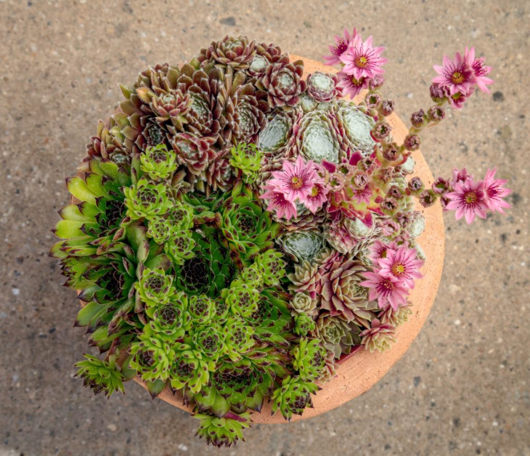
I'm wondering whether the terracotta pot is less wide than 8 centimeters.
No
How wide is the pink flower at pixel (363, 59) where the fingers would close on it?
Roughly 2.4 centimeters
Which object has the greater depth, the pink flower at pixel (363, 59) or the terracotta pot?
The terracotta pot
